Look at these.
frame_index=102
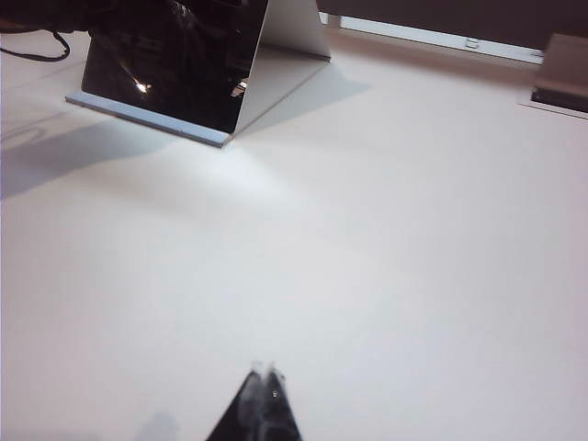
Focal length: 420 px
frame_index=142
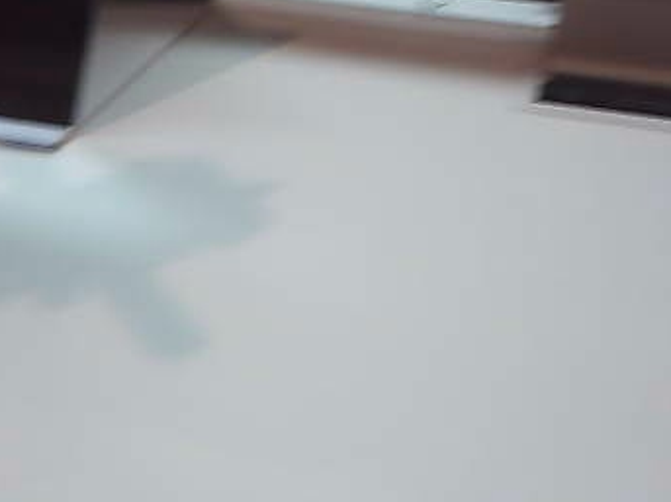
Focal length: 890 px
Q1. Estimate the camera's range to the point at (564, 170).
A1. Looks like 0.483 m.

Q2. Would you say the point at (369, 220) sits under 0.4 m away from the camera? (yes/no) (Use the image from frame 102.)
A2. yes

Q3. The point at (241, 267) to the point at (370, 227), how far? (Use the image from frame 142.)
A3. Approximately 0.069 m.

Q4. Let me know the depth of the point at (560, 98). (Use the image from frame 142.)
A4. Estimated at 0.565 m.

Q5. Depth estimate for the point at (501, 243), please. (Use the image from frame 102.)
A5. Around 0.295 m.

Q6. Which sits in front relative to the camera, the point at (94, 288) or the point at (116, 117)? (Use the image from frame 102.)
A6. That's the point at (94, 288).

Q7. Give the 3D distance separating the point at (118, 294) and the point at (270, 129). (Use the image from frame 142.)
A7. approx 0.172 m

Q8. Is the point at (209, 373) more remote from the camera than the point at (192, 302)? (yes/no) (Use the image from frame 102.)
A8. no

